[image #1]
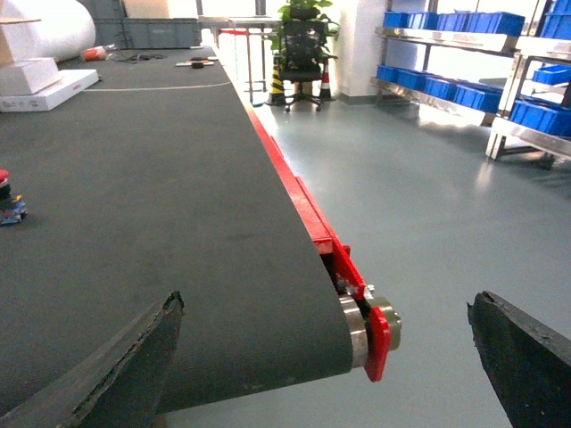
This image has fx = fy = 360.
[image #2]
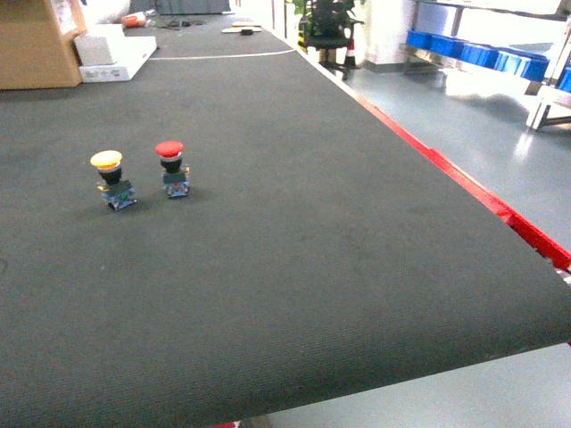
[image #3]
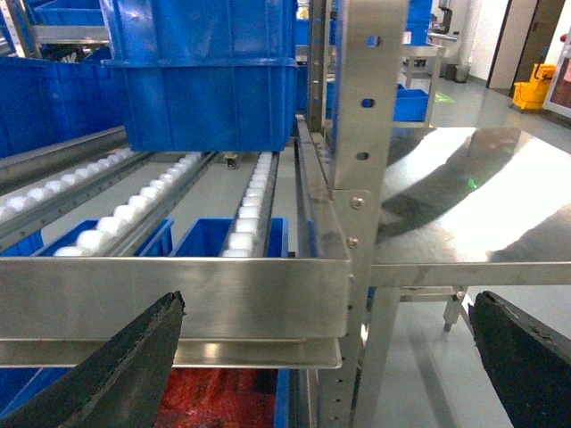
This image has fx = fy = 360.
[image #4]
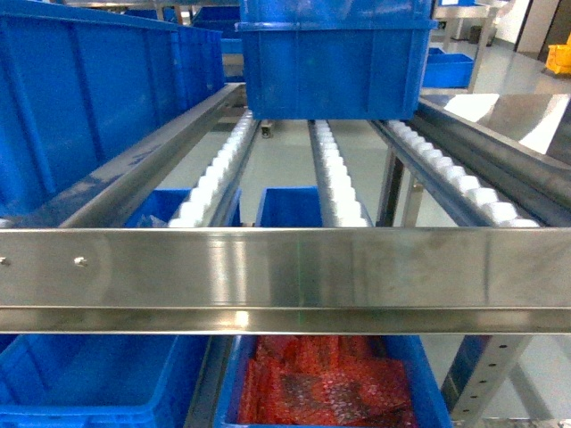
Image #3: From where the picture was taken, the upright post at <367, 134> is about 32.2 cm away.
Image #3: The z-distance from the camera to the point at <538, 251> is 48.4 cm.
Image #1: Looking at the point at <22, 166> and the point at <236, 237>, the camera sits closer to the point at <236, 237>.
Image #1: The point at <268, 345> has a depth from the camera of 37.4 cm.
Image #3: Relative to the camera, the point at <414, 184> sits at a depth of 67.9 cm.
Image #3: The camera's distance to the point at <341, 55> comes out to 29.4 cm.
